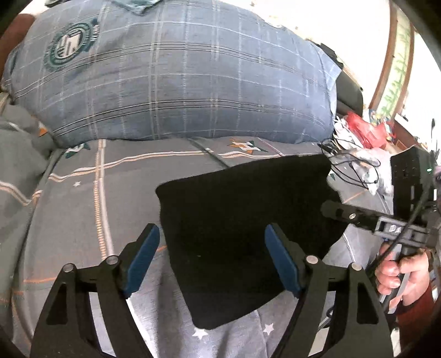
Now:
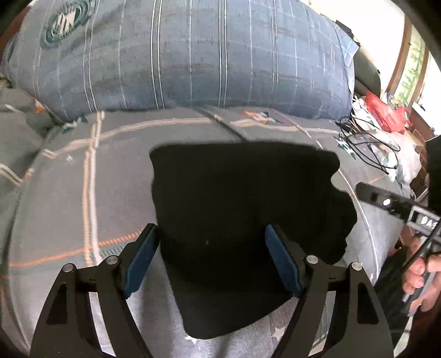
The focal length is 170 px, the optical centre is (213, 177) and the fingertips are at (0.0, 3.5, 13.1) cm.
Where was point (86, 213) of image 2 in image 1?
[100, 235]
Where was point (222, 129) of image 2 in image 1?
[212, 160]
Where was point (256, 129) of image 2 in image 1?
[242, 159]
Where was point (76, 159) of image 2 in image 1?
[84, 184]
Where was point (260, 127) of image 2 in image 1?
[246, 157]
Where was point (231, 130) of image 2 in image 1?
[220, 162]
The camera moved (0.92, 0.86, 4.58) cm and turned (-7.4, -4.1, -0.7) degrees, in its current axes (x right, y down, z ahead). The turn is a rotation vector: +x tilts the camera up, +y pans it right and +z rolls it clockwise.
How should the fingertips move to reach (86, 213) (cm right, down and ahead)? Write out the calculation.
Match in image 1: (100, 235)
Lens distortion: too large to triangulate
Estimated depth ≈ 14.3 cm
Right of the camera ≈ -13.8 cm
Down from the camera ≈ 3.9 cm
From the fingertips = (right, down, depth) − fingertips = (-13.8, 3.9, 14.3) − (0.0, 3.5, 13.1) = (-13.8, 0.4, 1.2) cm
Between the fingers? no
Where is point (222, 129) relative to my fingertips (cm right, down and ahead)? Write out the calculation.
Match in image 1: (212, 160)
Lens distortion: small
With the camera's turn undone = (212, 160) rotated by (7.4, 4.1, 0.7) degrees = (225, 137)
Disparity in y = 137 − 129 = 8 px, too small to triangulate
Estimated depth ≈ 30.8 cm
Right of the camera ≈ 1.6 cm
Down from the camera ≈ -9.0 cm
From the fingertips = (right, down, depth) − fingertips = (1.6, -9.0, 30.8) − (0.0, 3.5, 13.1) = (1.6, -12.5, 17.7) cm
Between the fingers? no
